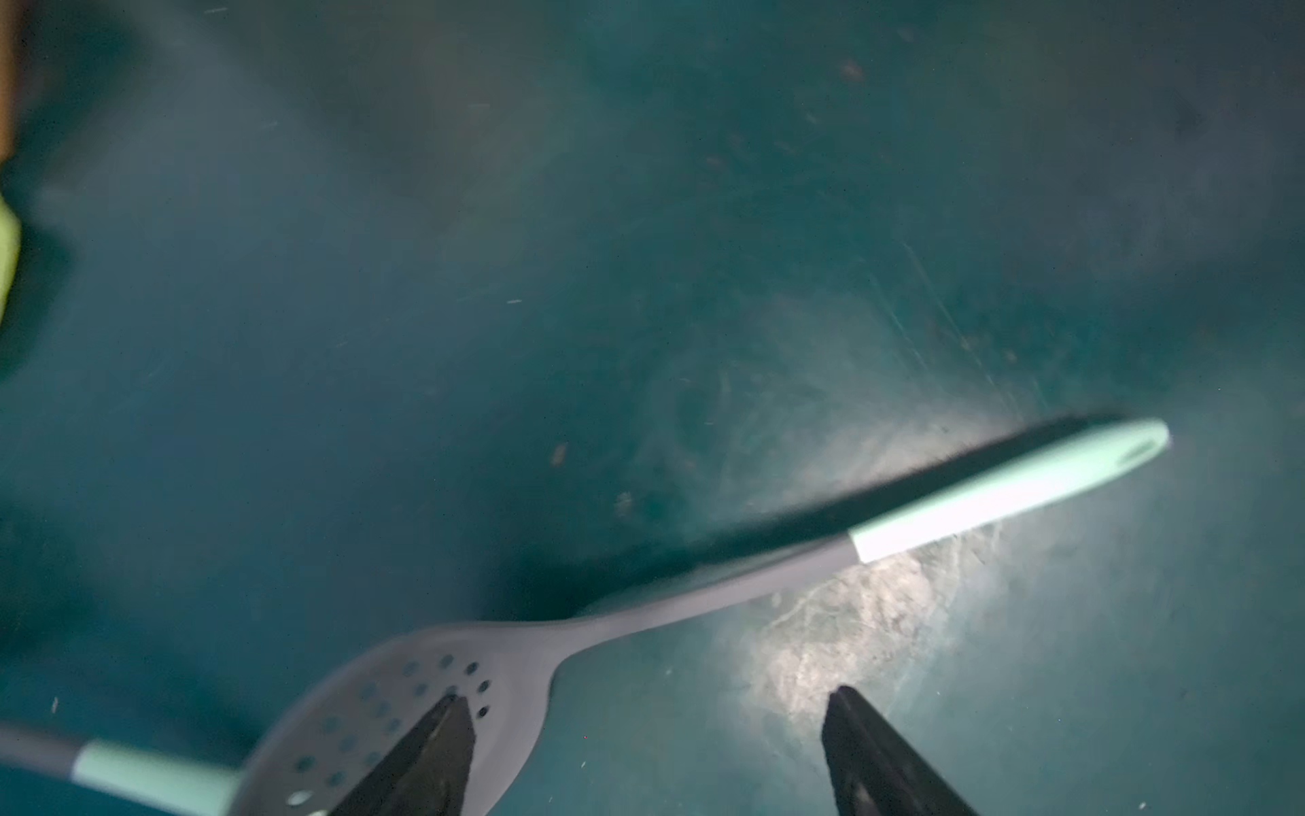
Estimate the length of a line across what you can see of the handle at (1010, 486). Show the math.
Actual size ~ 1.7 cm
Edges: (1002, 465), (1020, 512)
Size in the image = sqrt((1020 - 1002)**2 + (512 - 465)**2) = 50 px
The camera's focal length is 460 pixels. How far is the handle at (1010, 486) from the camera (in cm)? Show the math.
Depth = focal length * actual size / size in the image = 460 * 1.7 / 50 = 15.6 cm
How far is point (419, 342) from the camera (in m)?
0.187
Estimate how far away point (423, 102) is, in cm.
18.0
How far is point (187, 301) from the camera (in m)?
0.196
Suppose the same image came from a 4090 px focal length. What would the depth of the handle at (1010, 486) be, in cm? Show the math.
Depth = focal length * actual size / size in the image = 4090 * 1.7 / 50 = 139.1 cm
